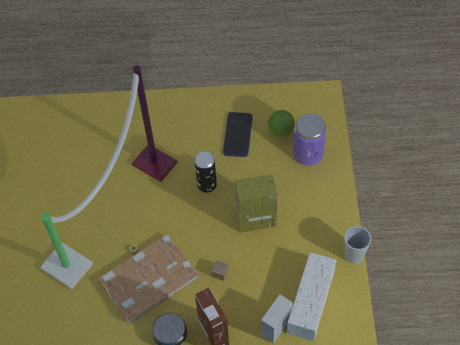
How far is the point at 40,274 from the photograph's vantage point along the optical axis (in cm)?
227.2

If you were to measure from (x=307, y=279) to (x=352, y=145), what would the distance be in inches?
51.00

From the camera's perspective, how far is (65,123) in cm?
252.3

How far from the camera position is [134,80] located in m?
2.10

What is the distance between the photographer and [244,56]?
362.2 centimetres

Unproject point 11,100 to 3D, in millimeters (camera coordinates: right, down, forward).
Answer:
(-641, -212, 2572)

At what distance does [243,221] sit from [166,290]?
266 mm

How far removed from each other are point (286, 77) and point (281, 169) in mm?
1204

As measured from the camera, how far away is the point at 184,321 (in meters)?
2.16

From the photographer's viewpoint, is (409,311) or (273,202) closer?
(273,202)

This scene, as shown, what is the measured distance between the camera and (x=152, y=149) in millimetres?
2359

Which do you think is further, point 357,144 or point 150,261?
point 357,144

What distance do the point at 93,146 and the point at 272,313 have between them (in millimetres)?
742

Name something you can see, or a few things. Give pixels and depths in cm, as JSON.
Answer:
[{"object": "book", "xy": [148, 279], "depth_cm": 223.5}]

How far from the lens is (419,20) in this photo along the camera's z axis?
3696mm

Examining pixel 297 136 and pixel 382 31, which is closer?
pixel 297 136

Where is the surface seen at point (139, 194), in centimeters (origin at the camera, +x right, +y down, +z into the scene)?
(-24.8, 6.0, 239.1)

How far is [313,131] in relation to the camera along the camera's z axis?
2314 mm
